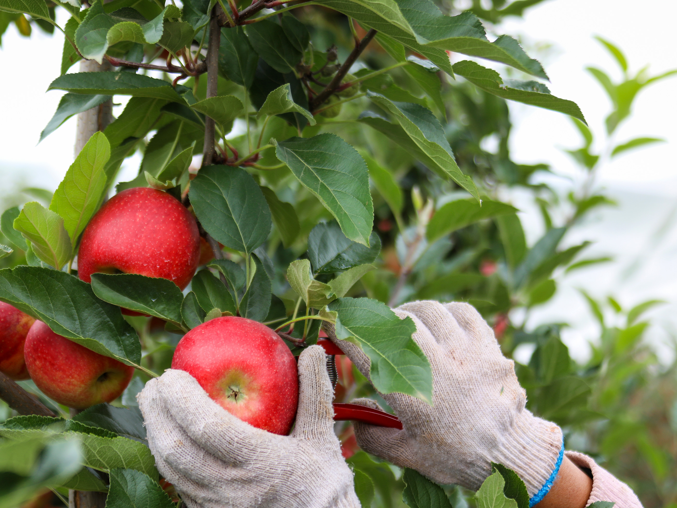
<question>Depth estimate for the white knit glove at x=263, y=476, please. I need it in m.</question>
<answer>0.51</answer>
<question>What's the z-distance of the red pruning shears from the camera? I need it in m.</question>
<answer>0.61</answer>
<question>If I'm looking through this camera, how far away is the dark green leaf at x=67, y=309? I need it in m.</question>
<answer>0.55</answer>
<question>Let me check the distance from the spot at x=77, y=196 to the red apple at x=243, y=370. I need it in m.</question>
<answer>0.15</answer>
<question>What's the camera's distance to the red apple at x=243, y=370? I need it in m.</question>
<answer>0.52</answer>
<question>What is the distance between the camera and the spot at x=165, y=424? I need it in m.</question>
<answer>0.52</answer>
